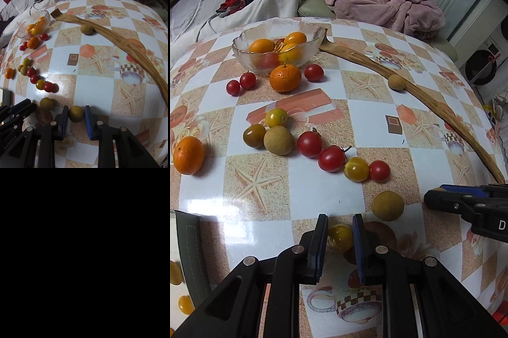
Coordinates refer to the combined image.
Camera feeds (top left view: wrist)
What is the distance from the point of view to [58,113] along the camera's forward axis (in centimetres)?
14.1

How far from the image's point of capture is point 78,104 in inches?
5.34

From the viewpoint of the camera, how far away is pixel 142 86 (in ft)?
0.38

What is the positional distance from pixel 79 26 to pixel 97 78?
140mm

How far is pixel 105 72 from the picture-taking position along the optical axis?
0.13 metres

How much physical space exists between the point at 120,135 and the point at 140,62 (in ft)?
0.41

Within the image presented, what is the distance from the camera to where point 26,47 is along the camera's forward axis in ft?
0.62

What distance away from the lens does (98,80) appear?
0.14 meters

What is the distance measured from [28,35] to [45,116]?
0.22 metres

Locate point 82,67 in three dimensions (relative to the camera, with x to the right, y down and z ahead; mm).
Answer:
(-2, -31, 143)

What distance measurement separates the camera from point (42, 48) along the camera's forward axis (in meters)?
0.17

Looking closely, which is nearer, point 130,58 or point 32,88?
point 130,58

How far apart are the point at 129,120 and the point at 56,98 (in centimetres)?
14.2

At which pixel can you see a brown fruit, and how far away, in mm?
(76, 113), 106 mm

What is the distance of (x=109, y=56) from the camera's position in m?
0.14

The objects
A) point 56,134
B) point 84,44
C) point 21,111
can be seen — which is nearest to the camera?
point 56,134

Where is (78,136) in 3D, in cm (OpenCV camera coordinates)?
(-0.9, 9.9, 12.7)

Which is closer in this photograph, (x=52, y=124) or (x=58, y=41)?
(x=52, y=124)
